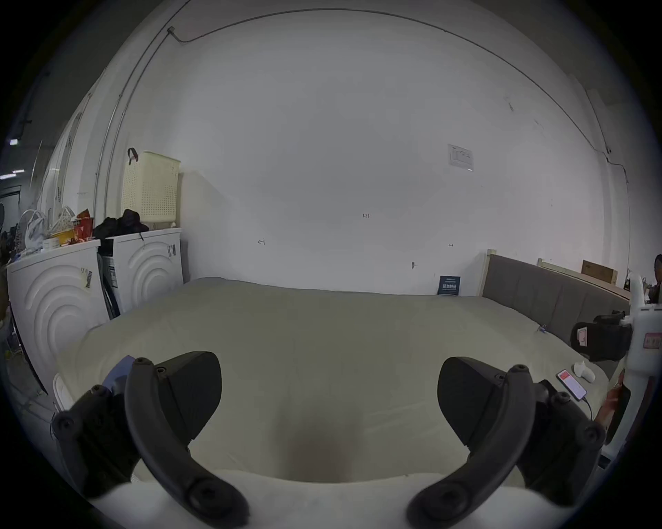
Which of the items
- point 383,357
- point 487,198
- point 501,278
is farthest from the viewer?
point 487,198

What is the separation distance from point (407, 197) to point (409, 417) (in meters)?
1.129

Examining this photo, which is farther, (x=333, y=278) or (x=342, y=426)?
(x=333, y=278)

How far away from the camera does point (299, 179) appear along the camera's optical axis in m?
1.097

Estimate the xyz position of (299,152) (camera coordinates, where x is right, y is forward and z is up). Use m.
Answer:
(-0.196, 1.060, 0.690)

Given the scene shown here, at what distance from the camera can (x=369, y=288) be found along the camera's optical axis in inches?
47.99

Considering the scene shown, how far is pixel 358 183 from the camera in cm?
109.6

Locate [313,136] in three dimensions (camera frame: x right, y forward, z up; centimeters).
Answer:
(-11.2, 103.5, 79.8)

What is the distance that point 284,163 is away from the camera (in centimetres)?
107.4

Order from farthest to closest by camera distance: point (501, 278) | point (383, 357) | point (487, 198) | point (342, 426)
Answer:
1. point (487, 198)
2. point (501, 278)
3. point (383, 357)
4. point (342, 426)

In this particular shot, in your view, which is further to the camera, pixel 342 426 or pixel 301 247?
pixel 301 247

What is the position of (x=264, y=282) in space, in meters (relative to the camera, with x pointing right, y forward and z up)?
(-0.433, 1.225, -0.112)

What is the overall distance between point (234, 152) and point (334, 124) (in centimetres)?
67.3

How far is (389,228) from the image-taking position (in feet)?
3.768

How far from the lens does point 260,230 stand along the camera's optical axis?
116.3 cm

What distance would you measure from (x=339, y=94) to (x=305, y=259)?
1.139 m

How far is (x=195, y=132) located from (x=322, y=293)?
4.997ft

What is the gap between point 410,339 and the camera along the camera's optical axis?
64.9 centimetres

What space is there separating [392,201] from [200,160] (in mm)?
1351

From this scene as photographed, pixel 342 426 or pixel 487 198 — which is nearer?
pixel 342 426

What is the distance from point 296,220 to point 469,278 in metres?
1.272

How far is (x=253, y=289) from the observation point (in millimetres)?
1063

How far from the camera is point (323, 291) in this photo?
1.154 m
